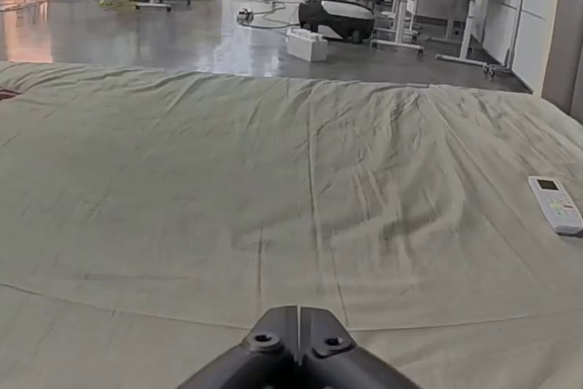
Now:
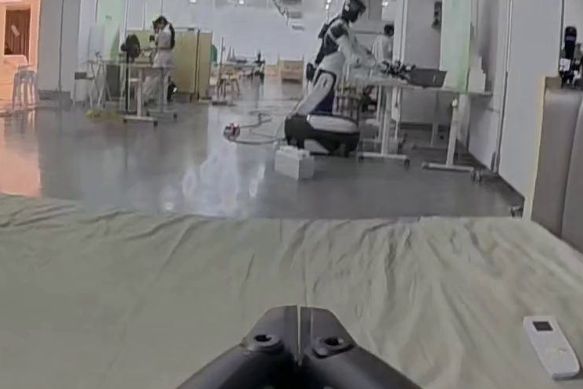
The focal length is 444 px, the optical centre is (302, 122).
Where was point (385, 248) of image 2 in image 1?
[391, 106]
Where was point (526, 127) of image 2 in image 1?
[541, 18]
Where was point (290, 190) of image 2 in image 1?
[302, 71]
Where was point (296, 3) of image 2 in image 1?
out of view
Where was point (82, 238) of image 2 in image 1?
[89, 92]
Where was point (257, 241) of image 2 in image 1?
[264, 94]
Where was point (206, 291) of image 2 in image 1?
[210, 132]
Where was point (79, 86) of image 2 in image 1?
out of view
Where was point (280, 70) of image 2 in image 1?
out of view
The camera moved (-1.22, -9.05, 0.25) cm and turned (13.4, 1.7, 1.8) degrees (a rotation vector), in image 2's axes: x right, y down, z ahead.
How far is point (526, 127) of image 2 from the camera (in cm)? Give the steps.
Match in image 1: (541, 18)
Lens distortion: too large to triangulate
Depth by eye: about 290.8 cm
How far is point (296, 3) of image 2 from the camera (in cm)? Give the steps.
Match in image 1: out of view, so can't triangulate
Depth by eye: about 707.9 cm
